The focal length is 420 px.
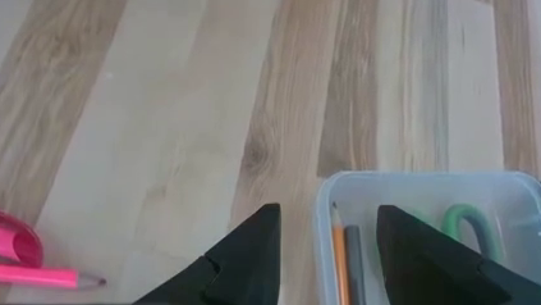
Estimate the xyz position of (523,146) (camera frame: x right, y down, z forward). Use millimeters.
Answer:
(180, -4, 284)

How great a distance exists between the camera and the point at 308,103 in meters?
0.256

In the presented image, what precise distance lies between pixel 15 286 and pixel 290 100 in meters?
0.167

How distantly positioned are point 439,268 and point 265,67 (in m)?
0.205

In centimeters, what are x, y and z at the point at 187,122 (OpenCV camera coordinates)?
(-4.6, -1.7, 23.3)

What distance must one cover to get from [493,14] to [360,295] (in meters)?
0.258

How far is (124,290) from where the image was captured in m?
0.196

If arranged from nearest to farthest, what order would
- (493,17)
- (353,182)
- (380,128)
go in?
(353,182) → (380,128) → (493,17)

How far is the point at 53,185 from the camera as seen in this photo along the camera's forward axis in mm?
206

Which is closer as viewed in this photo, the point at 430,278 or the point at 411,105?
the point at 430,278

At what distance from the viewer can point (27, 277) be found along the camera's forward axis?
0.605 ft

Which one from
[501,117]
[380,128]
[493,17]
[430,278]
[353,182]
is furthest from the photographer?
[493,17]

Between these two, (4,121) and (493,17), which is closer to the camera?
(4,121)

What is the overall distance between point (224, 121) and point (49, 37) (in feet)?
0.347

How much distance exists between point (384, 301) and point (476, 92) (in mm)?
168

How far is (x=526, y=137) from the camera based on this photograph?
0.945 ft

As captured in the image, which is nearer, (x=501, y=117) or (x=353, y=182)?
(x=353, y=182)

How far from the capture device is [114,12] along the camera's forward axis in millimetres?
249

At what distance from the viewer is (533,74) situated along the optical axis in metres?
0.314

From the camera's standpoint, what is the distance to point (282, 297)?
0.211 meters

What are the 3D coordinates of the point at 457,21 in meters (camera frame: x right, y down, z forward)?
(0.146, -0.102, 0.315)

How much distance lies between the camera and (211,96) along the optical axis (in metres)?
0.243

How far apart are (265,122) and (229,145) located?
2.6 centimetres
